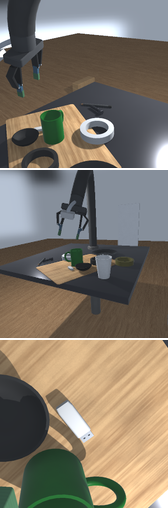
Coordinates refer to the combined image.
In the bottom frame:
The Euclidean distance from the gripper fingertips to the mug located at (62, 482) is 10.7 cm.
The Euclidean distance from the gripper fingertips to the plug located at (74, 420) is 15.4 cm.
